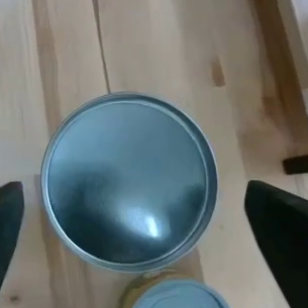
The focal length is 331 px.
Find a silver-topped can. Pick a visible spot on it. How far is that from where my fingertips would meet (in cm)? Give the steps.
Where the fingertips would meet: pixel (142, 201), depth ≈ 10.9 cm
Silver-topped can: pixel (128, 178), depth ≈ 13.3 cm
Ahead = object depth − fingertip depth = 13.3 − 10.9 = 2.4 cm
Right of the fingertips ≈ -0.3 cm
Down from the fingertips ≈ -0.5 cm
Total distance = √(ahead² + right² + down²) = √(2.4² + (-0.3)² + (-0.5)²) = 2.5 cm
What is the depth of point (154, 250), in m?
0.13
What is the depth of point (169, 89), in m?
0.24
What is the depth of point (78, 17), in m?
0.24
